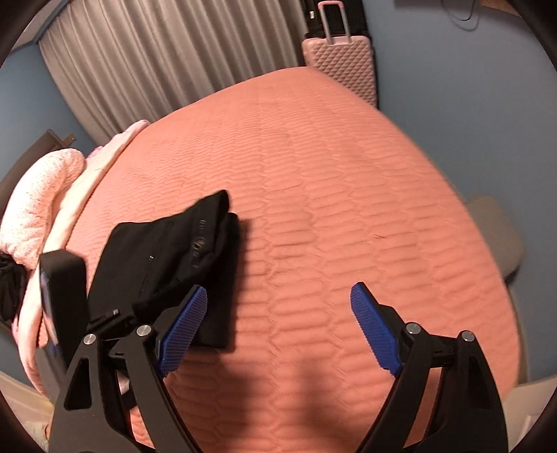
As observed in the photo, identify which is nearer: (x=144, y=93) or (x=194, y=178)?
(x=194, y=178)

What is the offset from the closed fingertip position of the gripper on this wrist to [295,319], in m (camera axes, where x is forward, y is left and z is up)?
(0.087, -0.018, -0.062)

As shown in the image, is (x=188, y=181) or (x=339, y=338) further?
(x=188, y=181)

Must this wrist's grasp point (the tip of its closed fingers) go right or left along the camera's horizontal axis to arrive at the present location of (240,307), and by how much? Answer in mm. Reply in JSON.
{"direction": "left", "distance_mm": 46}

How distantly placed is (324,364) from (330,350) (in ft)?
0.055

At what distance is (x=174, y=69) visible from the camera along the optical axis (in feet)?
3.393

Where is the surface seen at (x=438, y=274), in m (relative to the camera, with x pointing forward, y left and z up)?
(0.200, -0.193, -0.056)

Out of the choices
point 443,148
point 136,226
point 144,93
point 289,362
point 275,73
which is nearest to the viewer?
point 289,362

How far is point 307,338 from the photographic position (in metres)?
0.202

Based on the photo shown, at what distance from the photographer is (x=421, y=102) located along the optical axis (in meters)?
0.694

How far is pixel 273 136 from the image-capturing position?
0.461 meters

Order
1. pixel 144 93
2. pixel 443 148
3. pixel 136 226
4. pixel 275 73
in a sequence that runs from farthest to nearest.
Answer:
pixel 144 93 → pixel 275 73 → pixel 443 148 → pixel 136 226

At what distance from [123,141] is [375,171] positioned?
121.0cm

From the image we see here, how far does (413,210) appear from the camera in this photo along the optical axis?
0.261 m

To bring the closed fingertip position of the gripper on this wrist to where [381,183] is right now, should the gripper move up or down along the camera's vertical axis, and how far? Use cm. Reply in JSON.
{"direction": "up", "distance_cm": 10.5}

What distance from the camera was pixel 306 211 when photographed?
30.6cm

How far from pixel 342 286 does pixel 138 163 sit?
2.602 ft

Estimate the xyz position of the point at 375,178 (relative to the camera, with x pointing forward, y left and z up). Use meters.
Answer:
(0.312, -0.156, 0.077)

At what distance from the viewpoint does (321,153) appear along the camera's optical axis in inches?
14.96

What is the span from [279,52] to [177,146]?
3.514 feet

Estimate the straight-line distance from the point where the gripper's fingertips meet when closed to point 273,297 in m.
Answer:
0.119

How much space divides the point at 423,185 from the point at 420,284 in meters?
0.172

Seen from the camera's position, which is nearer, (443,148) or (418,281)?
(418,281)

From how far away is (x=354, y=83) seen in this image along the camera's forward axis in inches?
39.47

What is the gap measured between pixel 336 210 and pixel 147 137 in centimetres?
100.3

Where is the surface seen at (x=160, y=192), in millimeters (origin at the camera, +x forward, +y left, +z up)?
(461, 285, 85)

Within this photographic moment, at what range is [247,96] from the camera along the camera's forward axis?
2.389 ft
